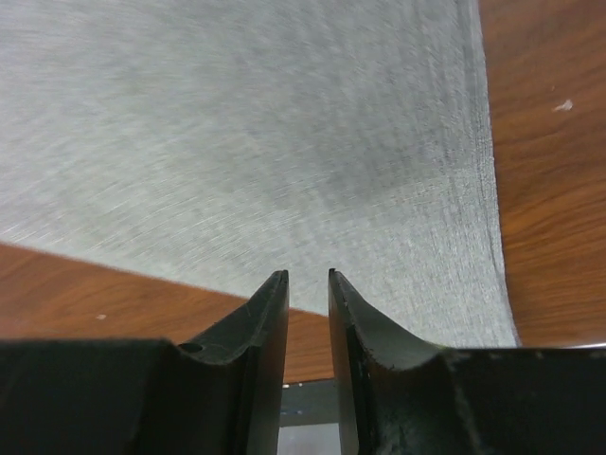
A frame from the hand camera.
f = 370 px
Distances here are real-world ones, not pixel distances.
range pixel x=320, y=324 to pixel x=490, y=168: 15 cm
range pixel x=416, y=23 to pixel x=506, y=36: 3 cm
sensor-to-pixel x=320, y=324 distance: 26 cm
